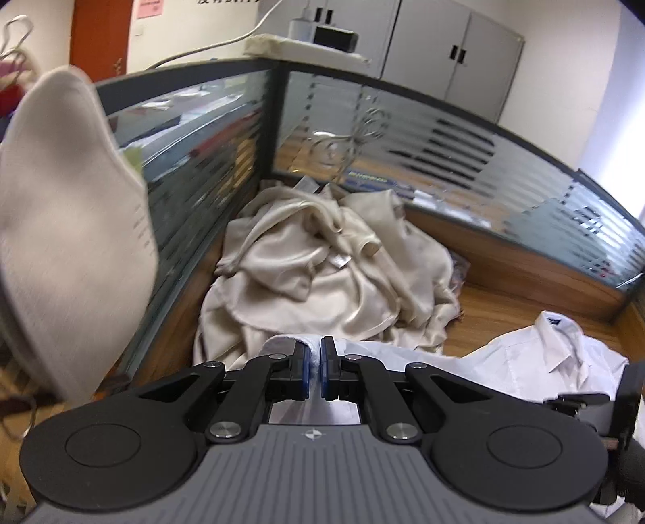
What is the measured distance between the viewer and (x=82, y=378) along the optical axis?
92 millimetres

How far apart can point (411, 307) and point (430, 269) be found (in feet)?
0.409

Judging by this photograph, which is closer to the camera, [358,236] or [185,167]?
[185,167]

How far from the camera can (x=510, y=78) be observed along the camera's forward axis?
154.1 cm

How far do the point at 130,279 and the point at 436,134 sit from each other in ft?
1.744

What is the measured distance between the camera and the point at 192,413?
6.6 centimetres

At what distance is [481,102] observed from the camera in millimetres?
1732

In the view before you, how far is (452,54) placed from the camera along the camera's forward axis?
1543 millimetres

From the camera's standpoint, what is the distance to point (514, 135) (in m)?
0.440

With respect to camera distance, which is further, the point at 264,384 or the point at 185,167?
the point at 185,167

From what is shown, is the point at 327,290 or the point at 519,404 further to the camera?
the point at 327,290

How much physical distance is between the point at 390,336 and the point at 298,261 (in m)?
0.182

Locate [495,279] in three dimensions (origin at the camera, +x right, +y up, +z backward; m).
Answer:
(0.439, -0.025, -0.655)

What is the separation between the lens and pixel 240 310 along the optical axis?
36.0 centimetres

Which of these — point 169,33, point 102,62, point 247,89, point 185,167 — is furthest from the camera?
point 169,33

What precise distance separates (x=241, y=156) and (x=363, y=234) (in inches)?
8.93

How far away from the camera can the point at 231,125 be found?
1.151 ft

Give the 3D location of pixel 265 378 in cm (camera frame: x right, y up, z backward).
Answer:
(-1.6, -3.3, -8.6)

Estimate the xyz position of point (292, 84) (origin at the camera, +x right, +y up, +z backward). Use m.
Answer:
(-0.045, 0.325, -0.456)

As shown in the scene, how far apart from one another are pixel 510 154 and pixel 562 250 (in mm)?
320

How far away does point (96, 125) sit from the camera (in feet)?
0.318

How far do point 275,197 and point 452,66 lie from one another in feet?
6.619

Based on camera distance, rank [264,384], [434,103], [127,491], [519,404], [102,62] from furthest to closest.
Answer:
[102,62]
[434,103]
[264,384]
[519,404]
[127,491]
